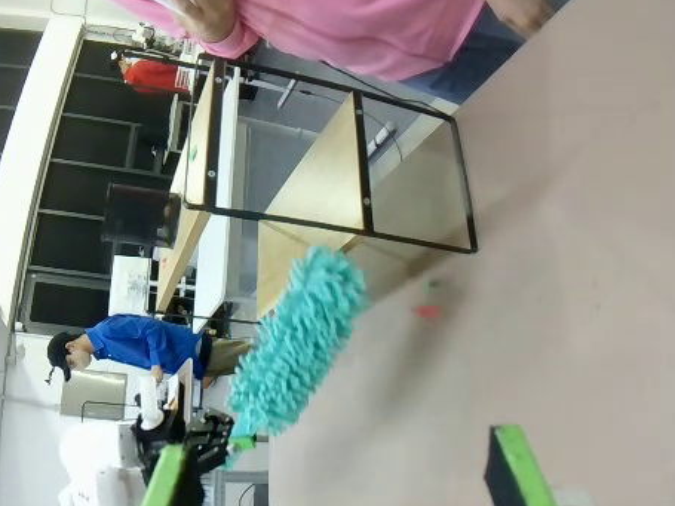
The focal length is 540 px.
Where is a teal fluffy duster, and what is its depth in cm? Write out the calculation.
Pixel: (307, 330)
Opposite edges: (260, 329), (329, 367)
Size in pixels = √((329 - 260)² + (367 - 329)²) = 79 px
Physical size ≈ 9.1 cm
Depth = focal length × physical size / size in pixels = 540 × 9.1 / 79 = 62.2 cm
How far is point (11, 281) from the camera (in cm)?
521.1
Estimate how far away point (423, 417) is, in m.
0.688
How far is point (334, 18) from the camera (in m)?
0.689
